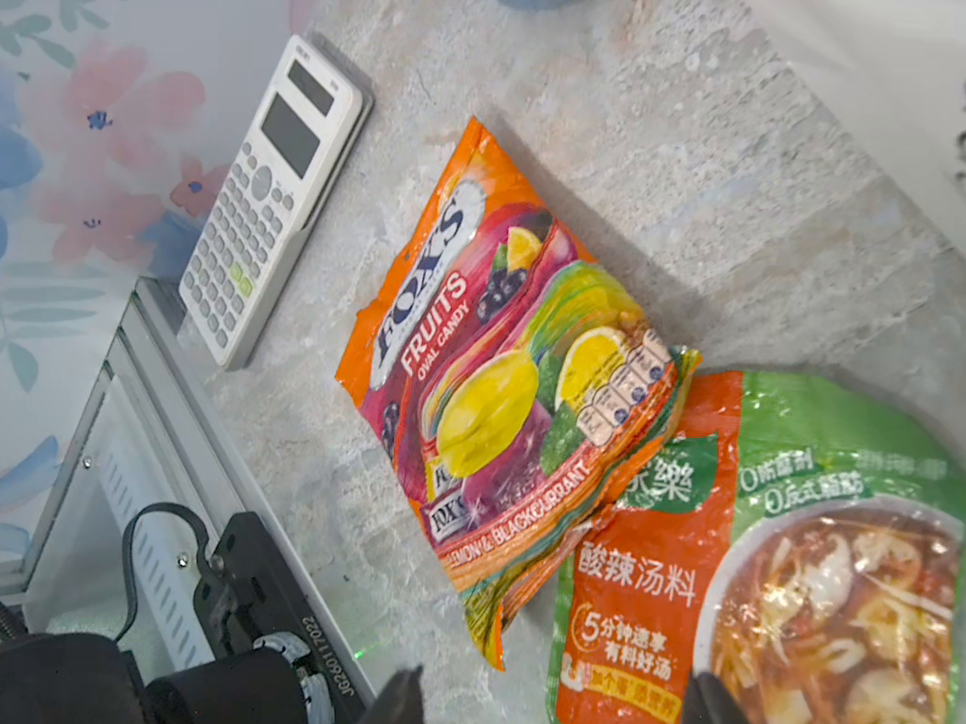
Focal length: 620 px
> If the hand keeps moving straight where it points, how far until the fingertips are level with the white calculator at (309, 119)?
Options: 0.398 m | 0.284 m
0.284 m
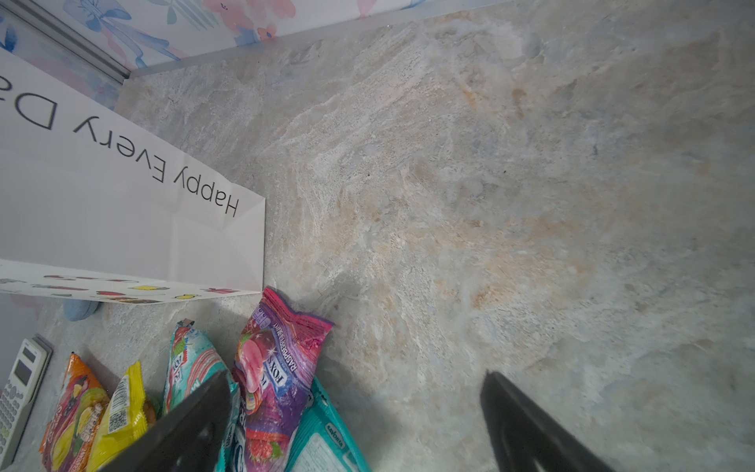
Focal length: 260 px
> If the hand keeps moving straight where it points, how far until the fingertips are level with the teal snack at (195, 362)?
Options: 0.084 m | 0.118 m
0.118 m
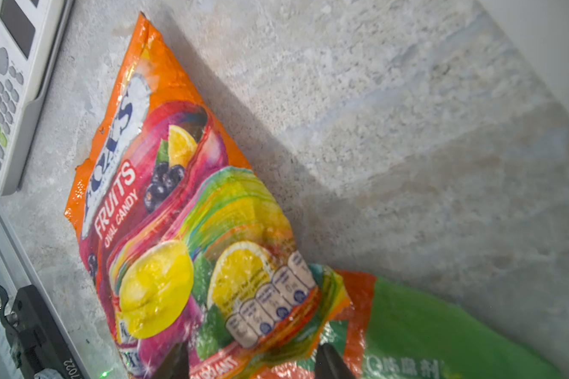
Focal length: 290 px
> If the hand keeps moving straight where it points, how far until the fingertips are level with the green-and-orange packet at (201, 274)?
0.021 m.
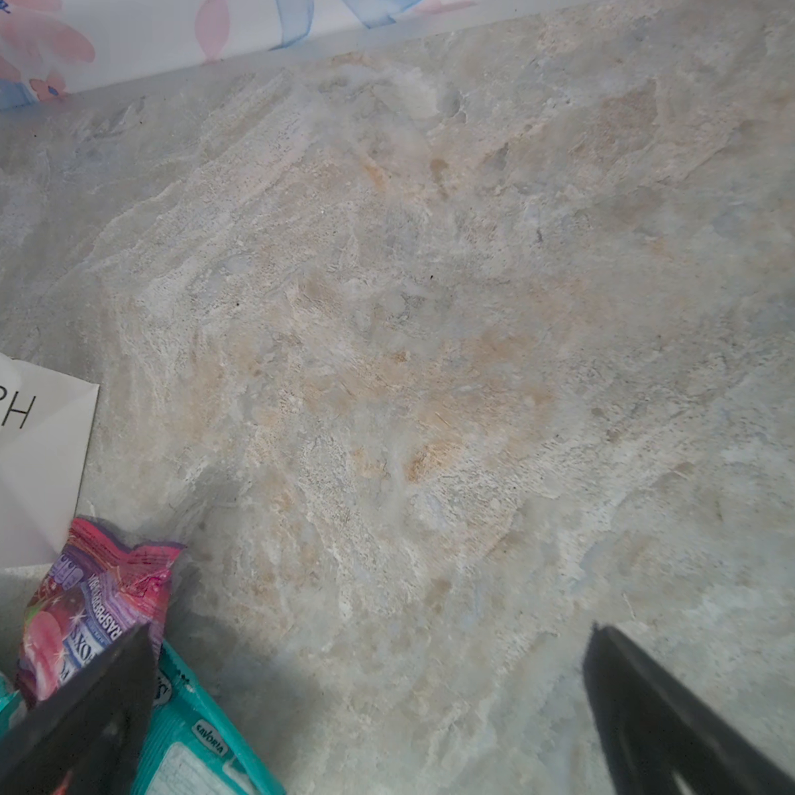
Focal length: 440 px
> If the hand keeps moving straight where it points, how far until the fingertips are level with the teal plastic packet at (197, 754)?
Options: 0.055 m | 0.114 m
0.055 m
